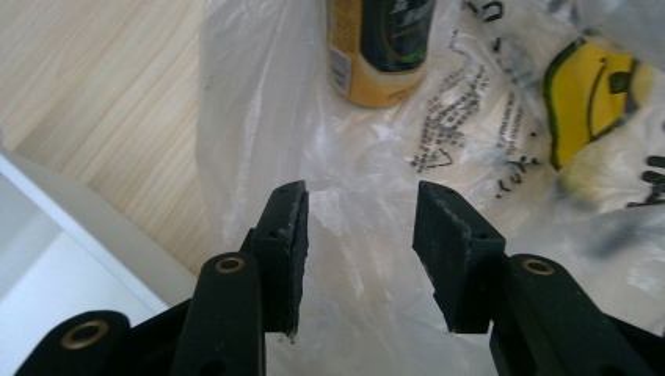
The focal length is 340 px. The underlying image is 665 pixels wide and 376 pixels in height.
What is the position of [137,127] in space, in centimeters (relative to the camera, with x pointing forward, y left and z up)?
(22.3, 12.9, 4.0)

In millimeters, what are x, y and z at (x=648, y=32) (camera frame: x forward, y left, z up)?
(152, -142, 70)

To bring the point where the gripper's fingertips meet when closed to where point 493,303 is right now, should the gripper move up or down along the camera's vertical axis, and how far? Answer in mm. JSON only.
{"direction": "down", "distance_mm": 18}

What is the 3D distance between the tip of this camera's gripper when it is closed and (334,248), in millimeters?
84

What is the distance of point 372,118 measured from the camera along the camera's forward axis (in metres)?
0.202

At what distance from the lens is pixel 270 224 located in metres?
0.079

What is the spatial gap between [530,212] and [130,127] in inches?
9.87

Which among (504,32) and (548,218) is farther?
(504,32)

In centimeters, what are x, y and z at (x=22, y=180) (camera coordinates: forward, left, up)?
(12.8, 11.8, 0.3)

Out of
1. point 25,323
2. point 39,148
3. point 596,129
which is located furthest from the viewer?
point 39,148

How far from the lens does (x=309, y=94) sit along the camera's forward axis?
0.697 feet

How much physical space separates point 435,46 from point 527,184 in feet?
0.323

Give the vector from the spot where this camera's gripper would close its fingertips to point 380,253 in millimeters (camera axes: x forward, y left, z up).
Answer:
(76, -17, -29)

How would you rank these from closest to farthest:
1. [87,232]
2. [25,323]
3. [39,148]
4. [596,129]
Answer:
[87,232] < [596,129] < [25,323] < [39,148]

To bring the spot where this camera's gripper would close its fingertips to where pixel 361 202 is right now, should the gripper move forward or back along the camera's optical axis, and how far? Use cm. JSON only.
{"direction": "forward", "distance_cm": 8.4}

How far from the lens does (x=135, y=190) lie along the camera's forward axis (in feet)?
0.697

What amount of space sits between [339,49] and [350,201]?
0.083m

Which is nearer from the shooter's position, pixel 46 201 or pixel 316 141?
pixel 46 201

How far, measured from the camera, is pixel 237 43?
0.760ft

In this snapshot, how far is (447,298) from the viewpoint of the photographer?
0.082 metres

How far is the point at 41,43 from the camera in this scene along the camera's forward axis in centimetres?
24.6

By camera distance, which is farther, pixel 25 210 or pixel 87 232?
pixel 25 210

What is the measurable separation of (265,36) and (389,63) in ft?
0.334

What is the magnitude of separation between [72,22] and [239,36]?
0.424 feet

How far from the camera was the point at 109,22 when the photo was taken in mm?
246

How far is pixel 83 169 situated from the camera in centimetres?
21.9

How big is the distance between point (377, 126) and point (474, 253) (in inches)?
5.38
